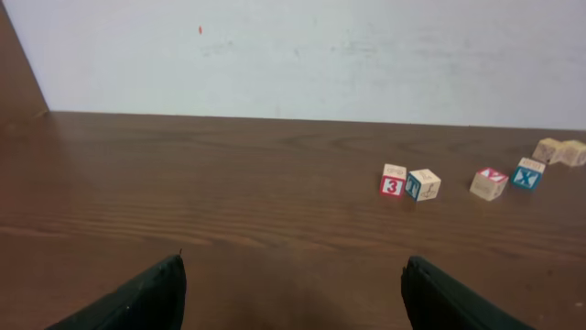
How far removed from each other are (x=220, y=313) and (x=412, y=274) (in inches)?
8.43

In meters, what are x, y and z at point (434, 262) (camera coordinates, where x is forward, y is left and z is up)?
(0.305, -0.144, -0.100)

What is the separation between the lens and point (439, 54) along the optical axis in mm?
529

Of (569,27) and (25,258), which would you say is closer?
(25,258)

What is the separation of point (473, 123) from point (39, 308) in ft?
2.30

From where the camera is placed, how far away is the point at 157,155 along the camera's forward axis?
47.6 centimetres

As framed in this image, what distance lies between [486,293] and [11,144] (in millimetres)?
715

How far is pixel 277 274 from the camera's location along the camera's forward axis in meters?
0.29

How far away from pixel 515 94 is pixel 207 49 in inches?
23.11

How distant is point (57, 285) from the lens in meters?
0.27

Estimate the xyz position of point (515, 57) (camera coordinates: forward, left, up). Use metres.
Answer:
(0.525, -0.393, 0.193)

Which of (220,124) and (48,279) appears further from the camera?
(220,124)

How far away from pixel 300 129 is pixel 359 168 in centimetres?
15.8

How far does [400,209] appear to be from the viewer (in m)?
0.38

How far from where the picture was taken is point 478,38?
1.681 feet

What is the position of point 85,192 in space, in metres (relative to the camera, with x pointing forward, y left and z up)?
(0.392, 0.279, -0.035)

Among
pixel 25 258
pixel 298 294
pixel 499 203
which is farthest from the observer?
pixel 499 203

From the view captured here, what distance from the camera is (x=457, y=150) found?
1.669ft

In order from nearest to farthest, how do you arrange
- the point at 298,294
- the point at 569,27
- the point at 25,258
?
the point at 298,294 < the point at 25,258 < the point at 569,27

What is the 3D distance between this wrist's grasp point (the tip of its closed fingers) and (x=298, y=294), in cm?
19.5

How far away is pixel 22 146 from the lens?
495 mm

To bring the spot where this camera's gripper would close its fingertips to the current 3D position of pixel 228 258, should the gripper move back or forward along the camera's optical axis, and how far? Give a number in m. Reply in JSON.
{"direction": "forward", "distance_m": 0.208}

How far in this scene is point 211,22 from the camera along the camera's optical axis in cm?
52.1

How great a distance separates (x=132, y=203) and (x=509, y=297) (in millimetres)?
423

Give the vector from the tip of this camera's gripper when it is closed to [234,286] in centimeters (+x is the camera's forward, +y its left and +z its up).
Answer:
(18.1, 5.5, -7.9)

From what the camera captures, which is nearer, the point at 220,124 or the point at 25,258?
the point at 25,258

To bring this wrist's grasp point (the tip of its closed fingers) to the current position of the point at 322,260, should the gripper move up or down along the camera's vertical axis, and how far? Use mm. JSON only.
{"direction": "down", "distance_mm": 64}
